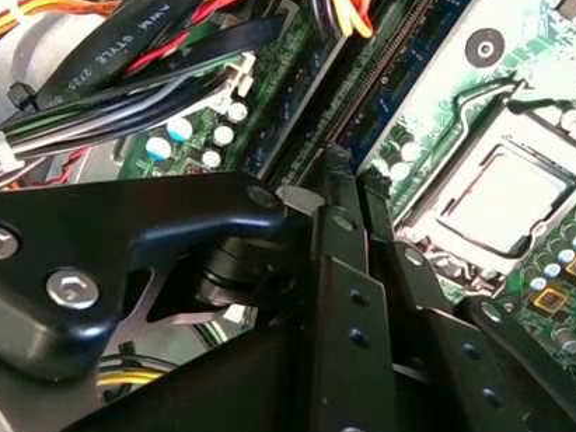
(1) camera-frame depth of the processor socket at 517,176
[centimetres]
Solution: 18 centimetres or so.
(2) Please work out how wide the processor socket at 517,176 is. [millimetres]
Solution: Something like 55 millimetres.
